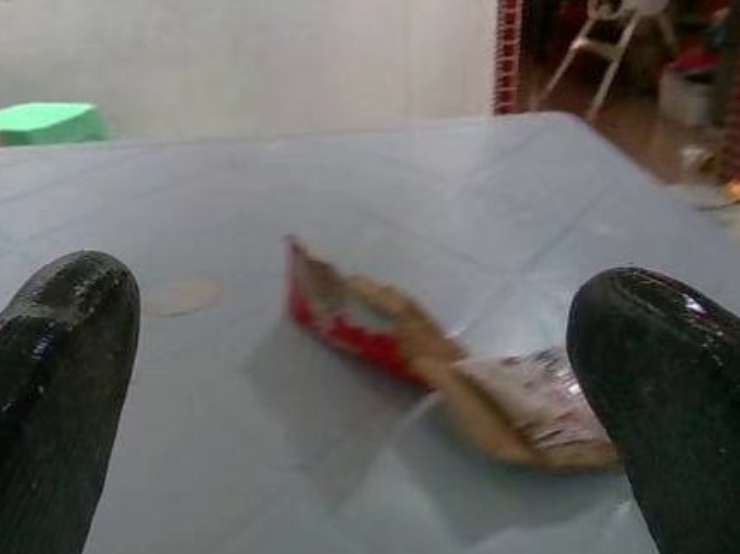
100 cm — is pixel (282, 294) closer than that to the camera? Answer in JSON.
=> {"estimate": true}
i need the depth for pixel (373, 510)
Report lengths in cm. A rough figure will do. Answer in JSON.
=> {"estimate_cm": 28}
Estimate the distance from the camera to pixel (287, 410). Report lengths in cm. A rough figure will do. Answer in JSON.
=> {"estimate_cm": 34}
Is it the case that pixel (672, 422) is closer to the camera than pixel (546, 374)? Answer in JSON.
=> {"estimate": true}
Next, the distance between pixel (375, 448) and pixel (546, 374). Report lengths in cm. A rough figure will do. Answer in JSON.
=> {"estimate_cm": 9}
Distance of pixel (464, 144) from the lens in cm? A rough figure will do. Answer in JSON.
=> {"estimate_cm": 81}
